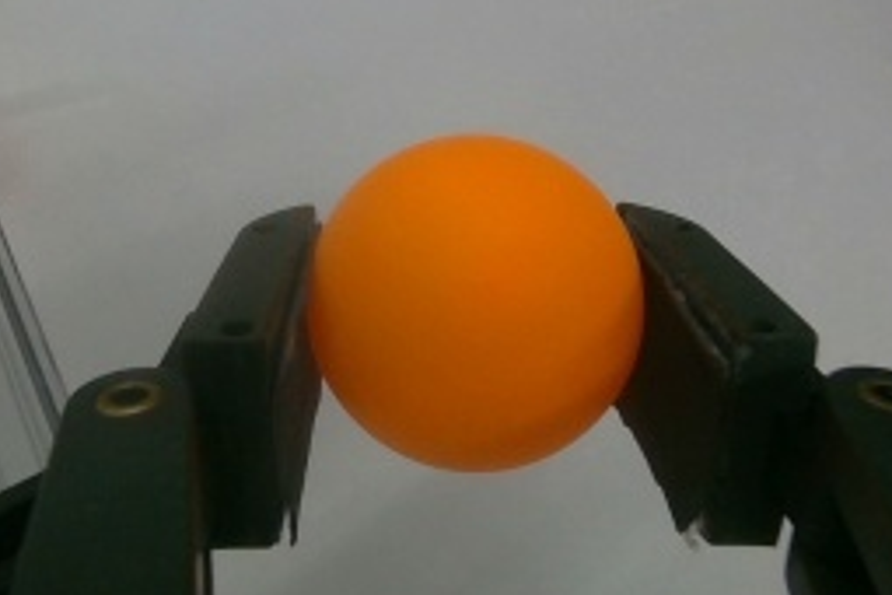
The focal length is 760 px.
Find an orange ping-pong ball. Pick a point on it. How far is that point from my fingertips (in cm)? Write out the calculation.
Where the fingertips would meet: pixel (457, 270), depth ≈ 11.4 cm
Orange ping-pong ball: pixel (477, 288), depth ≈ 6.7 cm
Ahead = object depth − fingertip depth = 6.7 − 11.4 = -4.7 cm
Right of the fingertips ≈ -0.2 cm
Down from the fingertips ≈ -0.1 cm
Distance = √(ahead² + right² + down²) = √((-4.7)² + (-0.2)² + (-0.1)²) = 4.7 cm
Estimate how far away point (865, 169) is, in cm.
27.3
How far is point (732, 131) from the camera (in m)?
0.272
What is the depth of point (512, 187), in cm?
7.2
